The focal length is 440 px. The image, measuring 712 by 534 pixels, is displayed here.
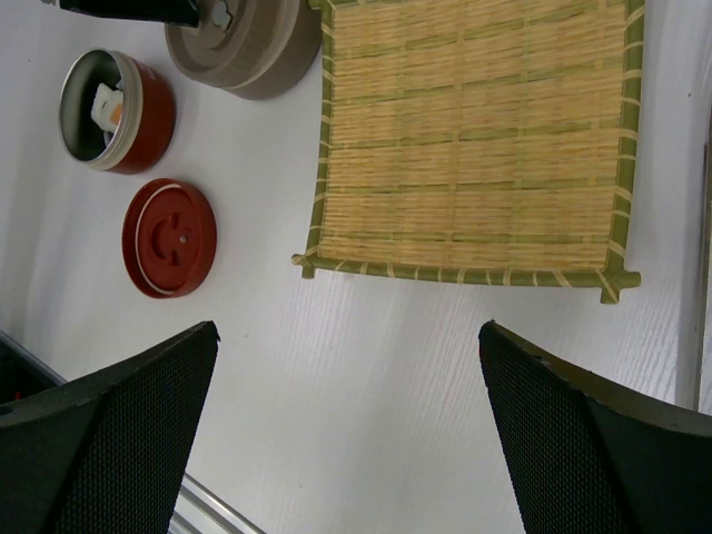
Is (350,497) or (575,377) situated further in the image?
(350,497)

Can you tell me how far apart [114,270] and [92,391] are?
450 mm

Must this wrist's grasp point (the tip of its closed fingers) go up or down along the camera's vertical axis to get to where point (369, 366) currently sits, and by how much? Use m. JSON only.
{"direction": "down", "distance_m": 0.052}

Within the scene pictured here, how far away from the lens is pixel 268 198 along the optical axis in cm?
37.7

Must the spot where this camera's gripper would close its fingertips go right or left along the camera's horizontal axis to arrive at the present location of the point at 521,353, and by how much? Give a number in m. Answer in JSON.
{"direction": "right", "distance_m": 0.048}

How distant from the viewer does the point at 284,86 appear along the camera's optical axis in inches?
14.17

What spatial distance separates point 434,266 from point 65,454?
248mm

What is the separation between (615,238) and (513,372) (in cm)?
15.9

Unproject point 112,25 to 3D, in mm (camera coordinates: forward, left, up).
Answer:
(490, 276, 279)

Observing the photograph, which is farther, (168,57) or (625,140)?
(168,57)

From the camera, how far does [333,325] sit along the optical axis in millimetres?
344

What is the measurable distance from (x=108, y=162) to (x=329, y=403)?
1.032 feet

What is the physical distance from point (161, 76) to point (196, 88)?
5.3cm

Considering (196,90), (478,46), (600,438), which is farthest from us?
(196,90)

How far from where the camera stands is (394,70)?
0.315 metres

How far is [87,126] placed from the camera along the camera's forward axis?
447mm

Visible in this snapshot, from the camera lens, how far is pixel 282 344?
36.8 centimetres

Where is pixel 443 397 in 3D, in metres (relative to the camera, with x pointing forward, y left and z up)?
(0.300, -0.060, -0.088)

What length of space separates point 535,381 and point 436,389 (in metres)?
0.204

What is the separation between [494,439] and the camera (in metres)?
0.283

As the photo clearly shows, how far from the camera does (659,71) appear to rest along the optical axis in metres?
0.242

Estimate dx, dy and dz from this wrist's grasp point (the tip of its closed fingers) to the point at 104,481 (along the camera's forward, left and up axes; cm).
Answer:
(-6.5, 4.5, -2.1)

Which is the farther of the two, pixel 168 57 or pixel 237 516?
pixel 168 57

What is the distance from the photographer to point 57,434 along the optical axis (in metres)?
0.071

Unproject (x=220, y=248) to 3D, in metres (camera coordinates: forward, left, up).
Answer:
(0.403, 0.125, 0.020)

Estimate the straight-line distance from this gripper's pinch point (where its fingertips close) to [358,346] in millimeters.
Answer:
187

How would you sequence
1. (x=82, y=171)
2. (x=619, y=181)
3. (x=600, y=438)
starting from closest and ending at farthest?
(x=600, y=438)
(x=619, y=181)
(x=82, y=171)
